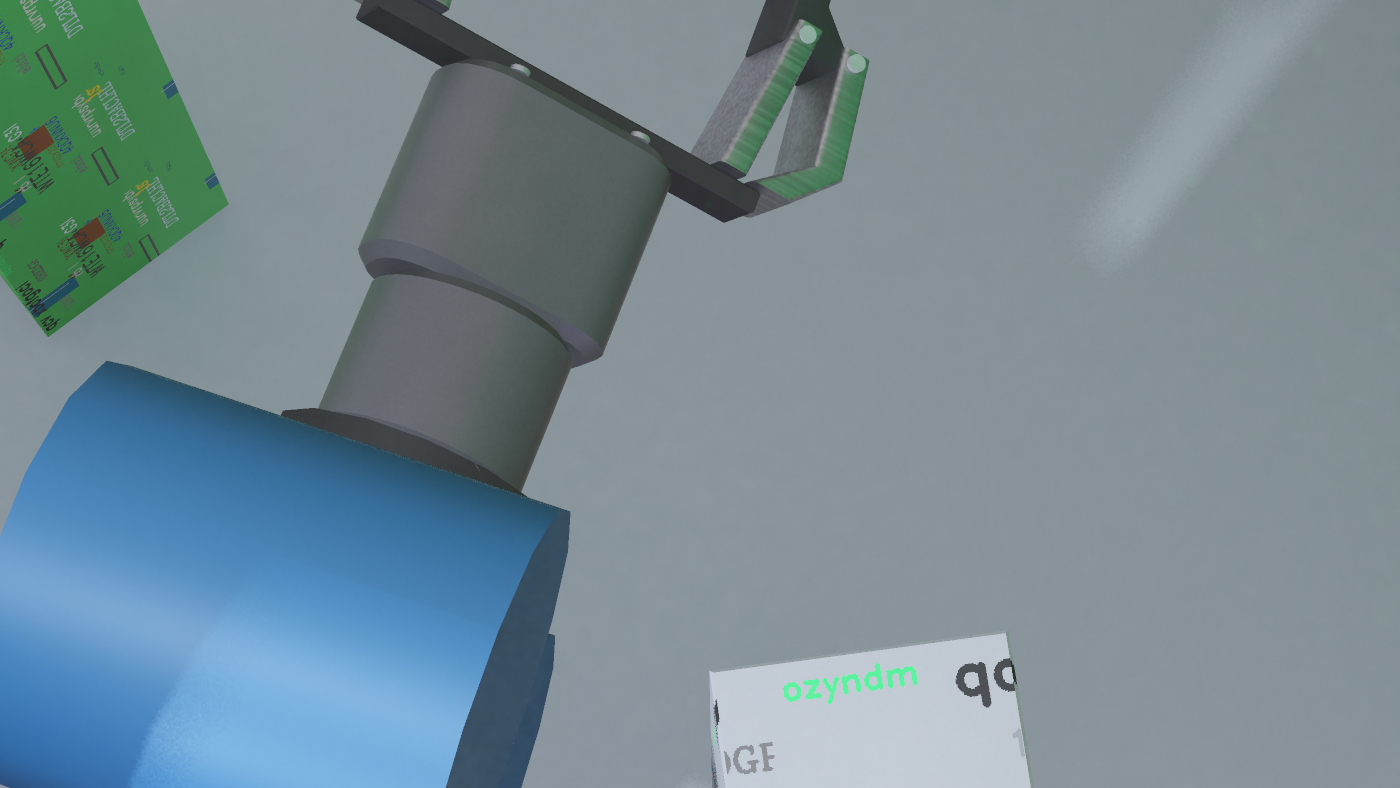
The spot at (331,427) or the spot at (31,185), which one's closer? The spot at (331,427).
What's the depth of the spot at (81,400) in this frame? Depth: 63.8cm.
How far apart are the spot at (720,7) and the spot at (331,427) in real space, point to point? Best guess: 33.3cm.
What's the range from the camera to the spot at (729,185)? I'd estimate 81.8cm.
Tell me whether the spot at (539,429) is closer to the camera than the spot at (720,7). yes
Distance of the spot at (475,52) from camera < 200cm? yes
